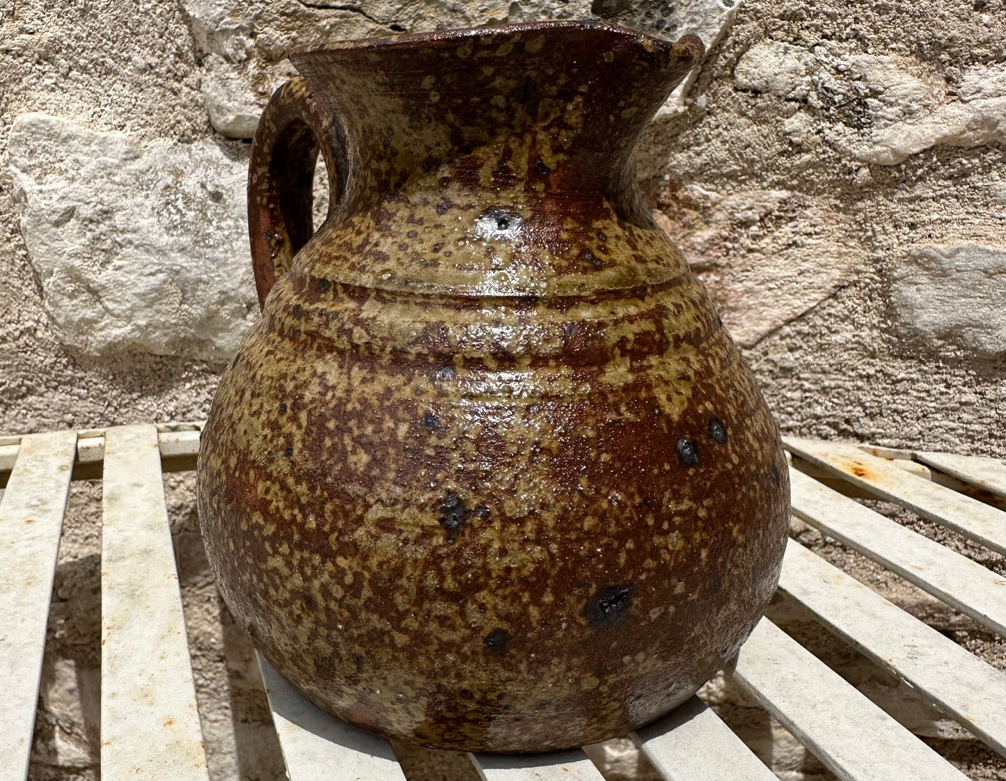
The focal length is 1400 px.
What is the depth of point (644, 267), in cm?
36.0
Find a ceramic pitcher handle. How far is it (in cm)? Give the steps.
Position in the image: (289, 179)
Edge pixels: (262, 306), (303, 79)
Span in pixels = √((303 - 262)² + (306 - 79)²) = 231 px
True span ≈ 7.0 cm
Distance = focal length · true span / span in pixels = 1400 · 7.0 / 231 = 42.4 cm
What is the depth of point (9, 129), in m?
0.51
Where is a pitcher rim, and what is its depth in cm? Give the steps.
Position in the image: (503, 28)
Edge pixels: (289, 52), (693, 34)
Span in pixels = √((693 - 289)² + (52 - 34)²) = 404 px
True span ≈ 9.8 cm
Distance = focal length · true span / span in pixels = 1400 · 9.8 / 404 = 34.0 cm
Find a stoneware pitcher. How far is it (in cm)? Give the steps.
Position in the image: (485, 399)
Edge pixels: (445, 32), (525, 747)
Span in pixels = √((525 - 445)² + (747 - 32)²) = 719 px
True span ≈ 17.9 cm
Distance = focal length · true span / span in pixels = 1400 · 17.9 / 719 = 34.9 cm
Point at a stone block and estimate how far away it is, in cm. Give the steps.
Position in the image: (134, 239)
Edge pixels: (11, 128), (241, 335)
Span in pixels = √((241 - 11)² + (335 - 128)²) = 309 px
True span ≈ 11.6 cm
Distance = focal length · true span / span in pixels = 1400 · 11.6 / 309 = 52.6 cm
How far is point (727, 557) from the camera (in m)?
0.35
